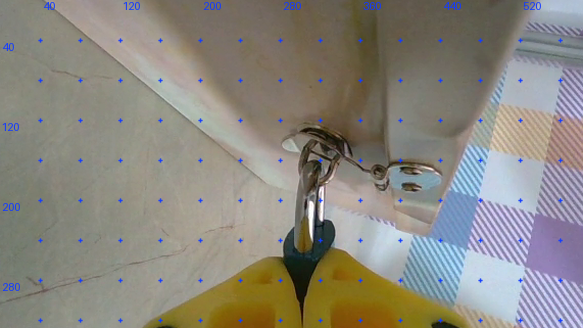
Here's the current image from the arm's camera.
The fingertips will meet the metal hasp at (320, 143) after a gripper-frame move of 0.00 meters to the right, 0.03 meters up and 0.02 meters forward.
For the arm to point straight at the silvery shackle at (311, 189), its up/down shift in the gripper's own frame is 0.02 meters up.
